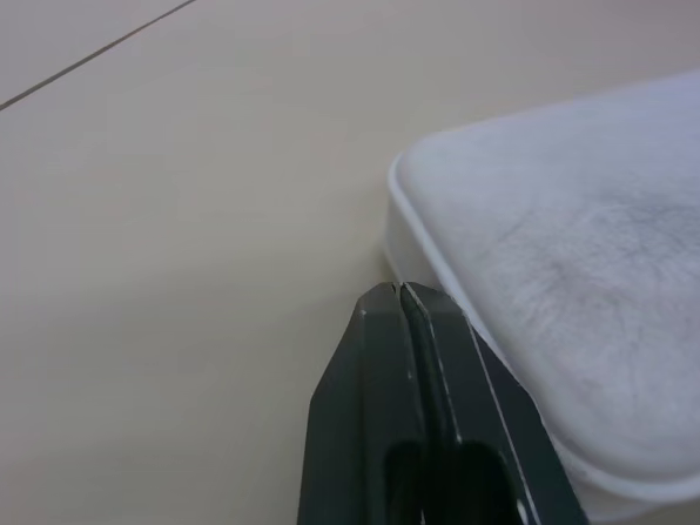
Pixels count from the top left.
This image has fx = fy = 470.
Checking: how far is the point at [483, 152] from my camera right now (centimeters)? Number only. 10.8
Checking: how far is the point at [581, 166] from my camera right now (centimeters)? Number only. 9.9
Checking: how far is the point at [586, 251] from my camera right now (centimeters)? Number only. 8.6
